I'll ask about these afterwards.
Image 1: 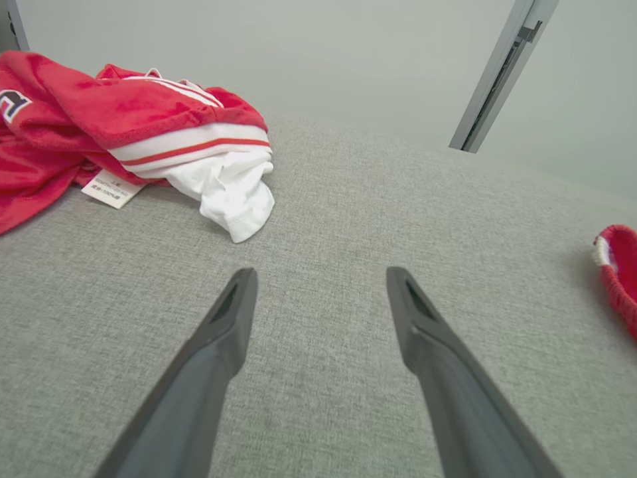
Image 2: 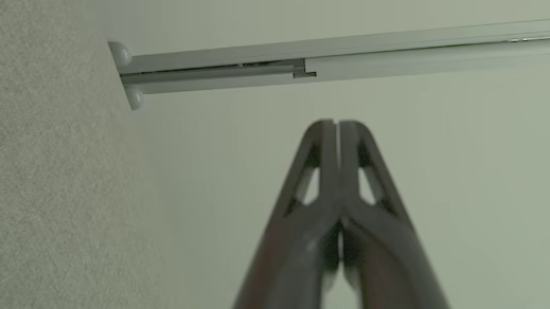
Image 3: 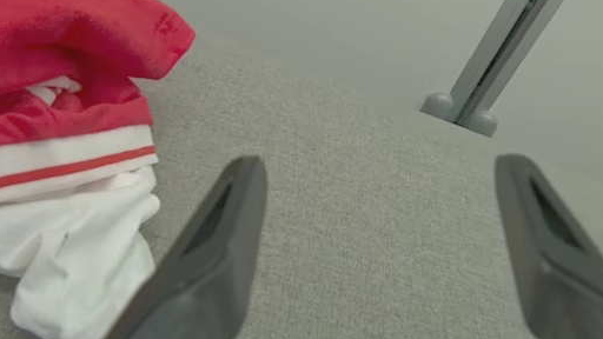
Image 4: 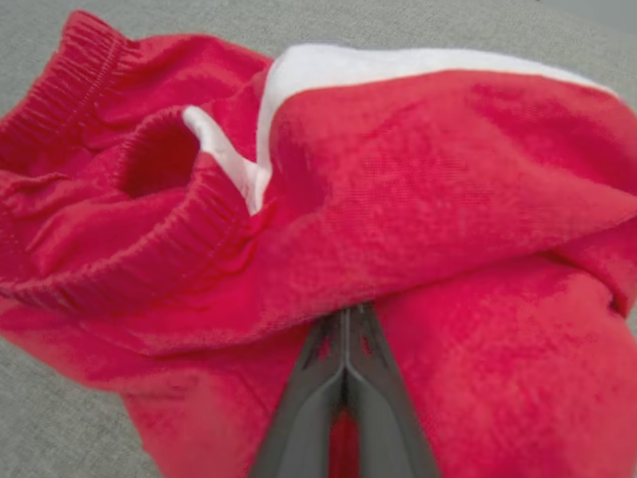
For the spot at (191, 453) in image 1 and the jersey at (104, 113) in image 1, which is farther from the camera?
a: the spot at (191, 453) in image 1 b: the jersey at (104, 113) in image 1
b
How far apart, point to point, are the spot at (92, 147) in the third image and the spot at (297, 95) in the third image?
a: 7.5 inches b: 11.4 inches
a
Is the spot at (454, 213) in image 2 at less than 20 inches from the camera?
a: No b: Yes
a
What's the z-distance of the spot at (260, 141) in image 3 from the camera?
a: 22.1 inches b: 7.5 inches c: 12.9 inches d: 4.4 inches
c
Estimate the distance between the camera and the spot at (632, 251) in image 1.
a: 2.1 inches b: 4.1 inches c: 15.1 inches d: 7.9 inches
d
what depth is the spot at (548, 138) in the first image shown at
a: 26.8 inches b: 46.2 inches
a
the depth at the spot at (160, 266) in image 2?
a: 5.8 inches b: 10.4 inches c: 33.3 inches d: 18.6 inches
d
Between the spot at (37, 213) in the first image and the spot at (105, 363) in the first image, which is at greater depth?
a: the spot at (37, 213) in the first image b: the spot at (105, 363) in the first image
a
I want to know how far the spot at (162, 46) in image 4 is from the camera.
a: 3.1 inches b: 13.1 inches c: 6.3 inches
c
